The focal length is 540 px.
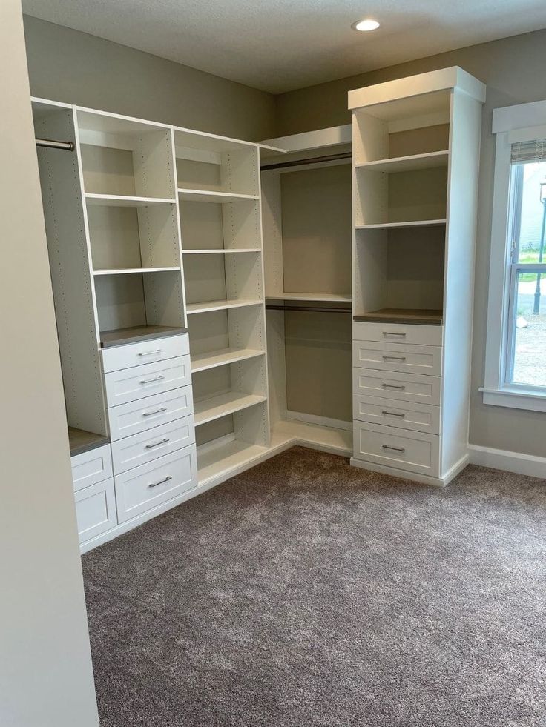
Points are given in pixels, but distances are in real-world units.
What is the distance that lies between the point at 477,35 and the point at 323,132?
103cm

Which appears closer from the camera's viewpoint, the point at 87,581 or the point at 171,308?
the point at 87,581

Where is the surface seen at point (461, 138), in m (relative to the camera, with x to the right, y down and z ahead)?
(1.07, -1.27, 3.08)

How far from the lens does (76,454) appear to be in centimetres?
263

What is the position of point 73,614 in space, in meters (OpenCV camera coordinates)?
(-0.44, 0.55, 1.20)

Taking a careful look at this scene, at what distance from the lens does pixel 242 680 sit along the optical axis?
6.19ft

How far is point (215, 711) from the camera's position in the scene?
1.76 meters

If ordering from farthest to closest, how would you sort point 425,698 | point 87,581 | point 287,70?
point 287,70 → point 87,581 → point 425,698

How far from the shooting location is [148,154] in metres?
3.09

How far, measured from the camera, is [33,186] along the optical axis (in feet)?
3.40

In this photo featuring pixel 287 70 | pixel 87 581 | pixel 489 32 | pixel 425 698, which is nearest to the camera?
pixel 425 698

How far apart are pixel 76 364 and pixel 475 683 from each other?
2266mm

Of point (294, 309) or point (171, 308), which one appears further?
point (294, 309)

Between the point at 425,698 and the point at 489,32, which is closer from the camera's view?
the point at 425,698

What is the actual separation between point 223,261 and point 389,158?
52.6 inches

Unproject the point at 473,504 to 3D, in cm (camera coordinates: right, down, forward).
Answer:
(115, 81, 312)

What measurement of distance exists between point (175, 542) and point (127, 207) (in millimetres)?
1913

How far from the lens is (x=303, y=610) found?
7.38ft

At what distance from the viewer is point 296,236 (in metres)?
4.27

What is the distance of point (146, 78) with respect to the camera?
3.28m

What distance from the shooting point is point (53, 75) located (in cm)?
282

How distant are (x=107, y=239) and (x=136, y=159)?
1.65 ft

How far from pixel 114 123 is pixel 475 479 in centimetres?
294
